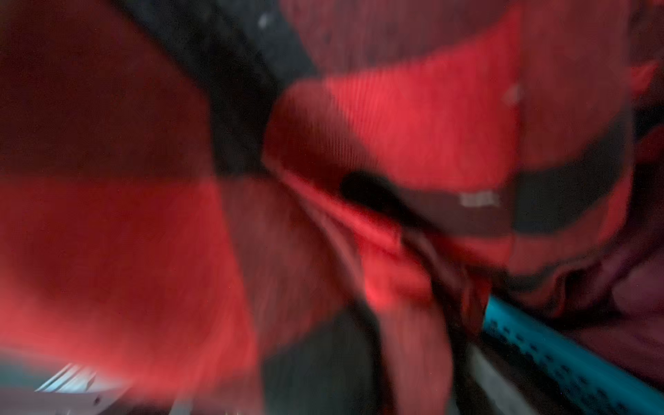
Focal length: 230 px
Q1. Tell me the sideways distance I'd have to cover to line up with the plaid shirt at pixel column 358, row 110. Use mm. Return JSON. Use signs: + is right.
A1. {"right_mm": 6}

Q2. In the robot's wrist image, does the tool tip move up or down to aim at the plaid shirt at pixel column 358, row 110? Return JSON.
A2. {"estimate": "up"}

